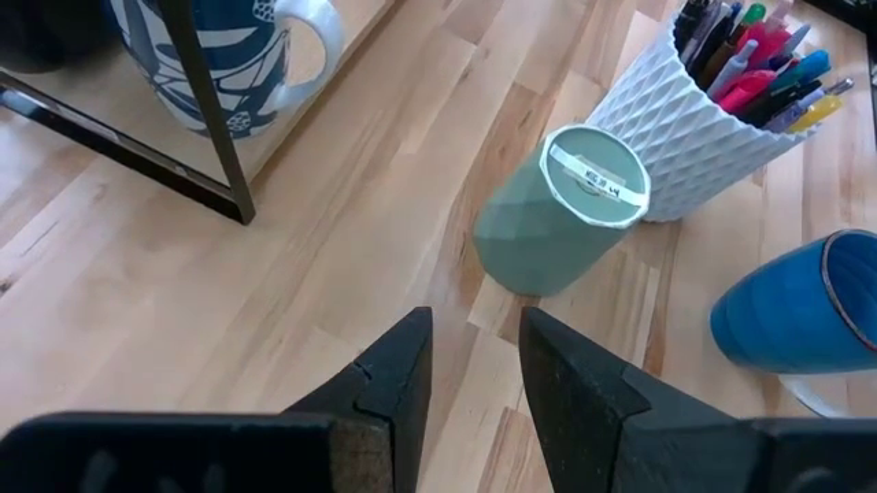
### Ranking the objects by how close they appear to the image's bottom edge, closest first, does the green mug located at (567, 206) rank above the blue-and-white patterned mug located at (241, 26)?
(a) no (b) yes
(b) yes

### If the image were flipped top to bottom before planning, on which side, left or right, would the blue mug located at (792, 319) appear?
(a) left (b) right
(b) right

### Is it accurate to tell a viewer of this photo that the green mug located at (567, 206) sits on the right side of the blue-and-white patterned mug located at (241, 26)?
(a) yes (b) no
(a) yes

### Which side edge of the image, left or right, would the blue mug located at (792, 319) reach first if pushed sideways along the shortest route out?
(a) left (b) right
(b) right

